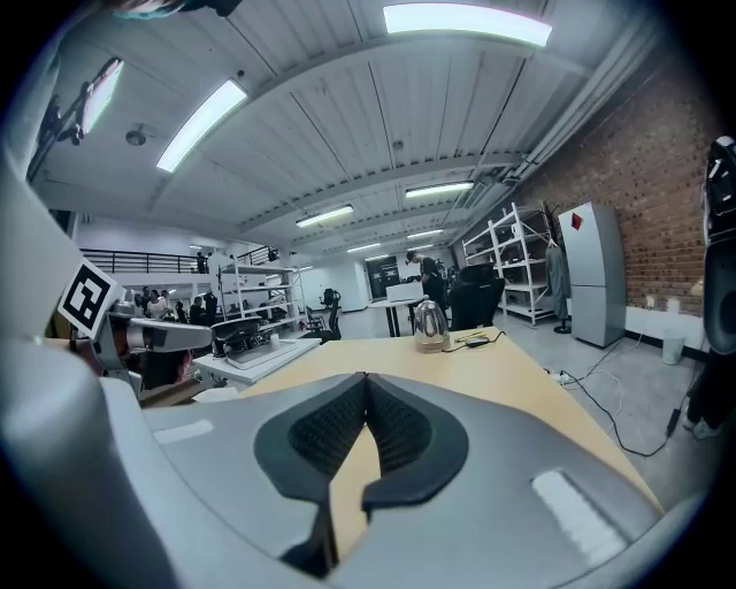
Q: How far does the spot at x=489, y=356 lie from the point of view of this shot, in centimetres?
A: The spot at x=489, y=356 sits about 52.4 centimetres away.
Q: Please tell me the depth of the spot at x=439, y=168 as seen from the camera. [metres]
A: It's roughly 2.278 metres from the lens.
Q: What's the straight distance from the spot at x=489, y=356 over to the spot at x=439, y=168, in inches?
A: ~111.0 inches
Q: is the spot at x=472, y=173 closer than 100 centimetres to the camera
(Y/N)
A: N
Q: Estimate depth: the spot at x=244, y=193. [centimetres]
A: 226.0 centimetres or so.
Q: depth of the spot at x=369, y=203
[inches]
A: Close to 140.4 inches.
